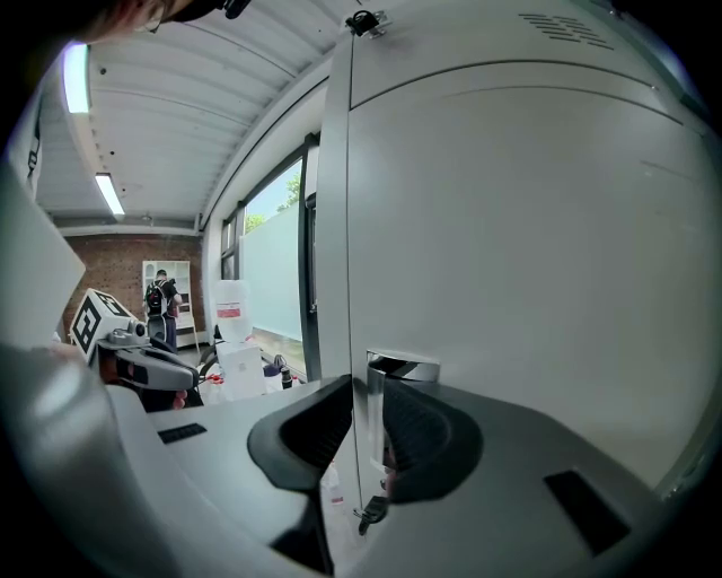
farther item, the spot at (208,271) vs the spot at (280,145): The spot at (208,271).
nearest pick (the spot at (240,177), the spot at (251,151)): The spot at (251,151).
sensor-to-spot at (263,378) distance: 1.15 m.
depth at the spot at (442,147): 0.09 m.
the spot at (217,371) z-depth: 1.31 m.
